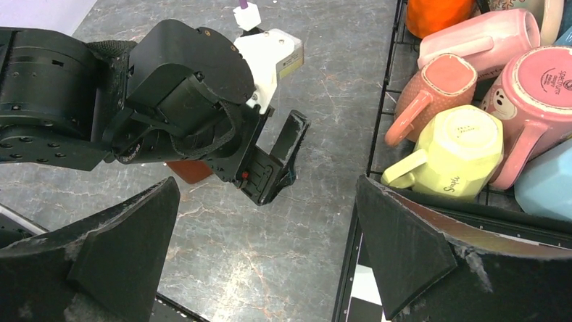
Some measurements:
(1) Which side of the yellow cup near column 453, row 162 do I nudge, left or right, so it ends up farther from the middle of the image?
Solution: Left.
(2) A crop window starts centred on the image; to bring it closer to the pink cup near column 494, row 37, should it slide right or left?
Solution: Right.
